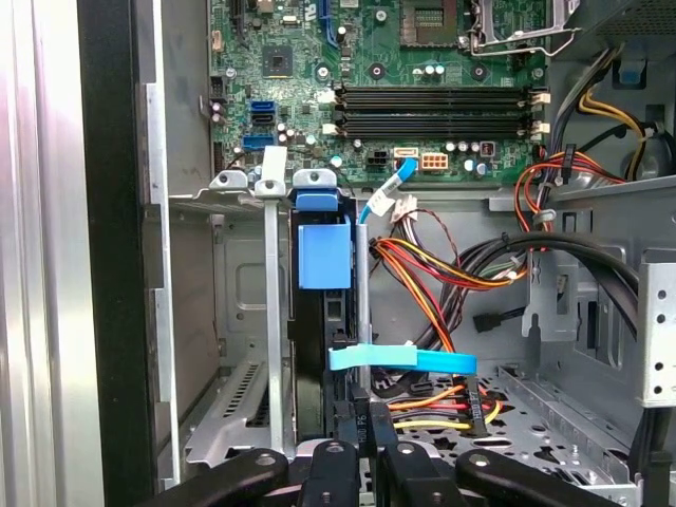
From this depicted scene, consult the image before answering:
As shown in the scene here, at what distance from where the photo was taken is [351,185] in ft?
1.027

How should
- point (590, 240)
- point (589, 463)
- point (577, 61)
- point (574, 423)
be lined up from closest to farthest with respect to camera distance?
point (589, 463), point (574, 423), point (590, 240), point (577, 61)

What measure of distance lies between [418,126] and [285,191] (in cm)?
17.0

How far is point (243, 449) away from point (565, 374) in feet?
0.747

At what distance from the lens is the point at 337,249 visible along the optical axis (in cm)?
17.0

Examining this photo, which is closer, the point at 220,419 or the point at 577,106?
the point at 220,419

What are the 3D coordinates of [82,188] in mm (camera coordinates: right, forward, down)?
(-198, 322, -55)

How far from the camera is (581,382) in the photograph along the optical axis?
10.73 inches

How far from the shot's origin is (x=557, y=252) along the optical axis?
27.4 cm

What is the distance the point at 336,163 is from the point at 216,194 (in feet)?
0.447

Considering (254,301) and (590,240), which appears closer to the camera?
(590,240)

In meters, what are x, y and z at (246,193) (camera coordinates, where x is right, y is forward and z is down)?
(-0.040, 0.182, -0.028)

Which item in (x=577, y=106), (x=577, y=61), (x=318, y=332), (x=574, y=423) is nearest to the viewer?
(x=318, y=332)

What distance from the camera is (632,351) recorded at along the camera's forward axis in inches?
8.90

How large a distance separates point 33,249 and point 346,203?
0.283 m

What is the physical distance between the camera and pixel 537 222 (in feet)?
0.967

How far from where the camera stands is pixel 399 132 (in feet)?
0.994

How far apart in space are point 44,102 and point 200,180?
15.2 cm

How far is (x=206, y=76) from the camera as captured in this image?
0.297 metres

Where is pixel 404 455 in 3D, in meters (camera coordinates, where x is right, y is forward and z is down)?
(0.017, 0.109, 0.051)

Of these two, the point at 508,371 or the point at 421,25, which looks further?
the point at 508,371

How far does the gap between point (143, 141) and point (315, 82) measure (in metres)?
0.181

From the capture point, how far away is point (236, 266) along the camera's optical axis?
32.4 centimetres
